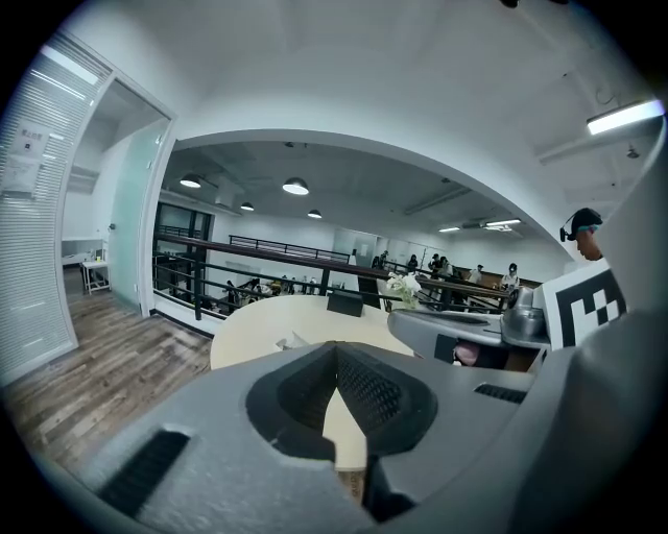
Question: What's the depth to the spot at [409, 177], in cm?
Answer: 351.2 centimeters

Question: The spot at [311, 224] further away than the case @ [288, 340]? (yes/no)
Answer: yes

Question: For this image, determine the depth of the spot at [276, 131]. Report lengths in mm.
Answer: 1075 millimeters

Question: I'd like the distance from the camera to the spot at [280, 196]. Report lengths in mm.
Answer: 5286 millimeters

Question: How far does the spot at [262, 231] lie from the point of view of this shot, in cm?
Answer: 547.0 centimeters

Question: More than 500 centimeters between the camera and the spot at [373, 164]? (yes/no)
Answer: no

